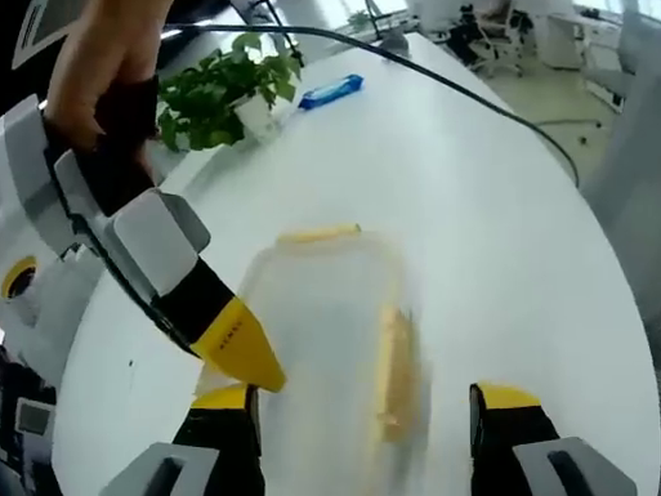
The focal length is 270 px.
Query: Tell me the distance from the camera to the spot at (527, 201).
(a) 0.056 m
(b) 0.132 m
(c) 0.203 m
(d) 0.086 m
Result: c
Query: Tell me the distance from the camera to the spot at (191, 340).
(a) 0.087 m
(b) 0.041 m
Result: a
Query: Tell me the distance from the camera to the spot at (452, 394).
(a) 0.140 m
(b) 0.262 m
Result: a
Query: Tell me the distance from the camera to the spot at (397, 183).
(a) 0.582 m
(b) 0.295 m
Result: b
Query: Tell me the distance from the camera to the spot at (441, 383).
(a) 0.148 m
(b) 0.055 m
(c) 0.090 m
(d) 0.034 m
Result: a
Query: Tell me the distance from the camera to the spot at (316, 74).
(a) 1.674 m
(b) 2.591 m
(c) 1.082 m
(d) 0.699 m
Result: c
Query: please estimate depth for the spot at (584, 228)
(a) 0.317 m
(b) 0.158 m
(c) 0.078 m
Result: b
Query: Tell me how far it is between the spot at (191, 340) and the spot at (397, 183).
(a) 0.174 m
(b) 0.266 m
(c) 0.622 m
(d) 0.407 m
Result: b
